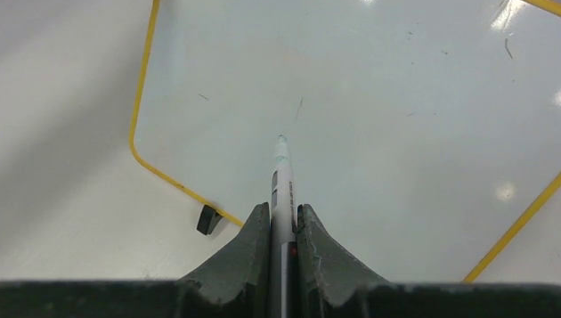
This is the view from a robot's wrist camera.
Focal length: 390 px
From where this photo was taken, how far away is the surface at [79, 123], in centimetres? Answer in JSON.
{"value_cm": 45.1}
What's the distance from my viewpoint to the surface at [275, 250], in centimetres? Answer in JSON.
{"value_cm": 11.3}
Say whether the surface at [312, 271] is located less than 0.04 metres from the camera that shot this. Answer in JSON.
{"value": false}
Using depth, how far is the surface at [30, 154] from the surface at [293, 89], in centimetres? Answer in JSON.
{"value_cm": 31.4}
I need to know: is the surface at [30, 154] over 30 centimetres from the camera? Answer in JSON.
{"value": true}
